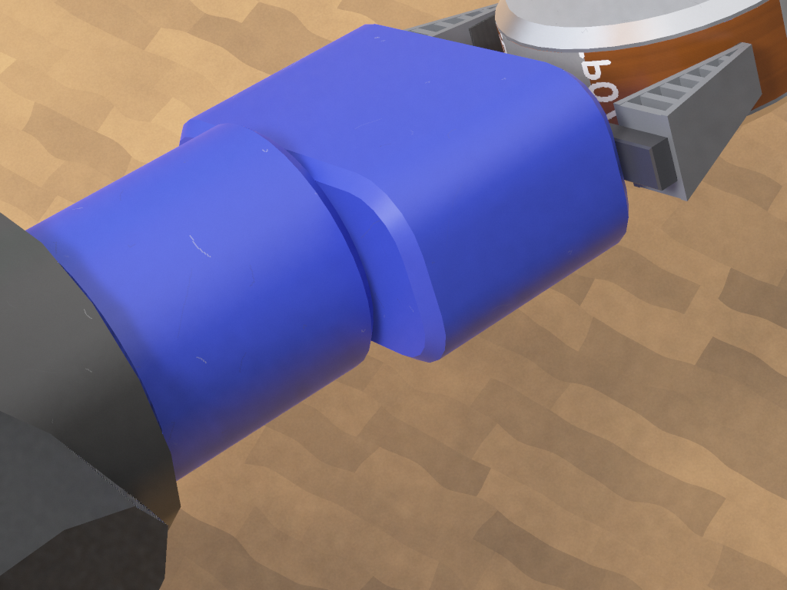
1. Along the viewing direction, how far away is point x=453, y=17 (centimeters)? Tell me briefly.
53.0 cm.
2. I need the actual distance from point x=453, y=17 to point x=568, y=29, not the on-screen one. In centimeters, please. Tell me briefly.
About 6.2 cm apart.
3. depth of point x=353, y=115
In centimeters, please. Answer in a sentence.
It's roughly 44.6 cm from the lens.
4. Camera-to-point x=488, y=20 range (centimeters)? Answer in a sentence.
The depth is 52.7 cm.
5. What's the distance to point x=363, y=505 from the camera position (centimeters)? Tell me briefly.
Looks like 60.4 cm.
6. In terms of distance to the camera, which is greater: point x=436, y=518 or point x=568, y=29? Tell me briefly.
Looks like point x=436, y=518.
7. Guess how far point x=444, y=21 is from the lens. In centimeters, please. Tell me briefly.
Looks like 52.9 cm.
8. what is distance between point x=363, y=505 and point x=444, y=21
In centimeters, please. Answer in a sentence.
The distance is about 16.2 cm.
